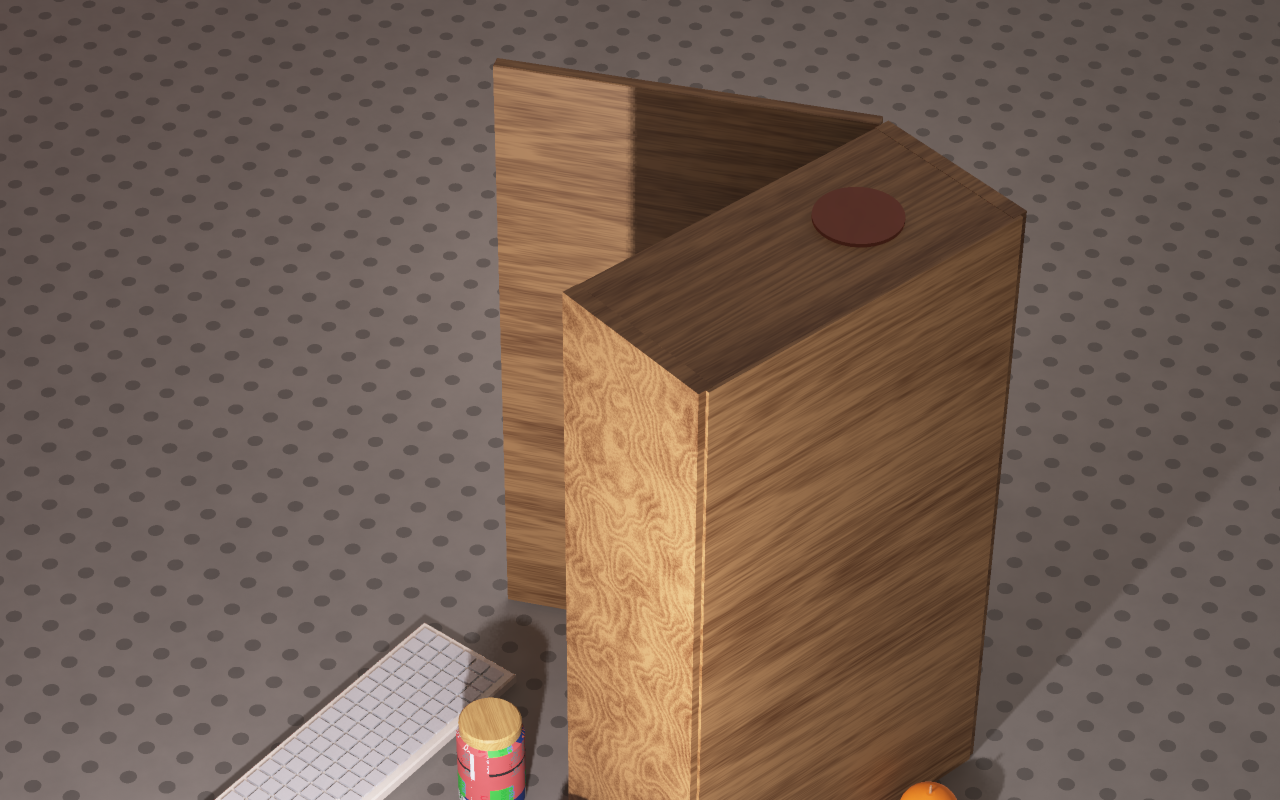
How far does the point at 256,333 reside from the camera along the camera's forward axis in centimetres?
410.1

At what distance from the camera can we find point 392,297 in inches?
163.57

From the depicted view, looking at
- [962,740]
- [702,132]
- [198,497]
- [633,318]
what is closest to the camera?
[633,318]

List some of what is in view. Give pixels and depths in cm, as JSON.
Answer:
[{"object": "keyboard", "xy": [378, 725], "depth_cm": 359.0}]

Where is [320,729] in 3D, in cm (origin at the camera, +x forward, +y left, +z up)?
(358.1, 33.5, -34.6)

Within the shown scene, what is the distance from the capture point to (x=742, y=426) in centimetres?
298.1

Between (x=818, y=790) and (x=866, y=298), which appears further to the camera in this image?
(x=818, y=790)

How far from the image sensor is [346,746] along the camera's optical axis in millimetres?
3563

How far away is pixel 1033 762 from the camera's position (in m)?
3.574

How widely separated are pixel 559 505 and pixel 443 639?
0.649ft

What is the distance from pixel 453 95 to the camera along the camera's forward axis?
4.474 m

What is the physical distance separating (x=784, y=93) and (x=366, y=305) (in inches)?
26.98

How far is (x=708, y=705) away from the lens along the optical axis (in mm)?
3178

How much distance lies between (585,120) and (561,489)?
489 millimetres

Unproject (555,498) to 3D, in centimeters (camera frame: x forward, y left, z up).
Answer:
(363.6, 9.0, -10.5)

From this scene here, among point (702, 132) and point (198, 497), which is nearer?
point (702, 132)

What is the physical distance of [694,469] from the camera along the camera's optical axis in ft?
9.768

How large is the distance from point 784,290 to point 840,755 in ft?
1.916
